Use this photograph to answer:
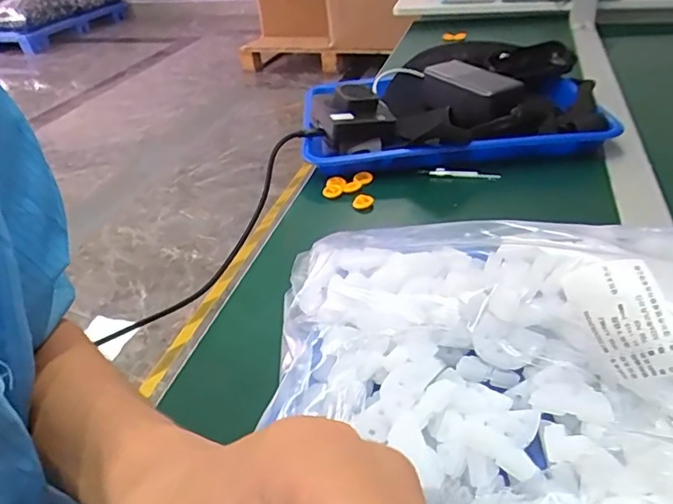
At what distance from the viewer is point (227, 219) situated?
1.86m

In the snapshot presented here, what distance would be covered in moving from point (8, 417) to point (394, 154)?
42.4 cm

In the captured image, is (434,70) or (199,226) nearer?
(434,70)

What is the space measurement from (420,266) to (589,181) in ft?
0.86

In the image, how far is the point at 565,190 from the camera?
538 millimetres

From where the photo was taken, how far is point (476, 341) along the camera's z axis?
0.34m

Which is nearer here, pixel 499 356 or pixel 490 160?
pixel 499 356

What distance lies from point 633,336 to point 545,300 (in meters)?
0.09

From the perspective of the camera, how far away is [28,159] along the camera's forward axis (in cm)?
26.1

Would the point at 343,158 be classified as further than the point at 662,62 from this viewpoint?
No

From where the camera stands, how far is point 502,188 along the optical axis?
0.56 m

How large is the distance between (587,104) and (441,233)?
0.35 m

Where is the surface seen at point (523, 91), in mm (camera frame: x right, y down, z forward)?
(202, -174, 598)

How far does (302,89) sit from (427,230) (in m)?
2.63

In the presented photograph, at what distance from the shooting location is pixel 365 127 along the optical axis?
59.2cm

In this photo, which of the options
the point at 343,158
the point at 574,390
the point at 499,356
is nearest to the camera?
the point at 574,390

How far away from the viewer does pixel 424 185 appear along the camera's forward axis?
0.57 meters

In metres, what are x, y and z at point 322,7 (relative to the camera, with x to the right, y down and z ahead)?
(-0.065, -1.160, 2.614)

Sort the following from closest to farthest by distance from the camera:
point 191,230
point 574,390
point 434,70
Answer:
point 574,390 → point 434,70 → point 191,230

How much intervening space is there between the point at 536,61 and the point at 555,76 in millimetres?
30

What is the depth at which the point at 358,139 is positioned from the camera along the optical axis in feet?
1.94

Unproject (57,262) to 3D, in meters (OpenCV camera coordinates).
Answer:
(-0.140, 0.005, 0.277)

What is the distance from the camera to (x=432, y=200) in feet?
1.89
